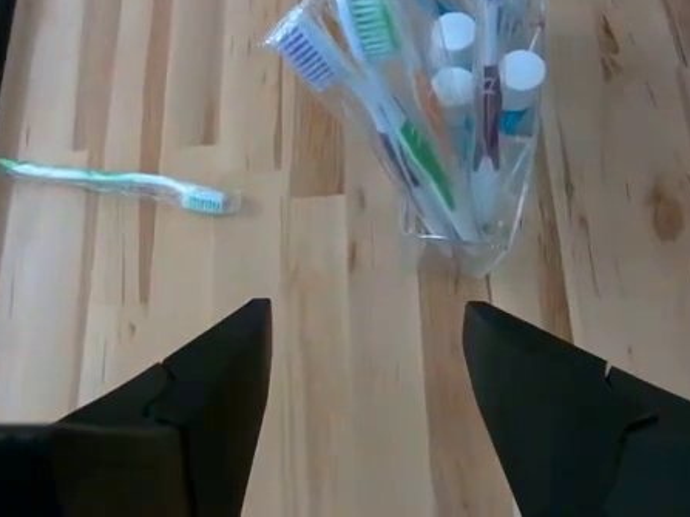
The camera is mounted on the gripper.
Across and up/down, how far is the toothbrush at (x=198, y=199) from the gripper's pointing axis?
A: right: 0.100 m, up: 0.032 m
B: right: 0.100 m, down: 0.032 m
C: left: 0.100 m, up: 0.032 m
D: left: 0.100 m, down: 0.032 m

D

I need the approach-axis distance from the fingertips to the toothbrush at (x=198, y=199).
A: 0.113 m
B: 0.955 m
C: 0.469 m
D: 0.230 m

D

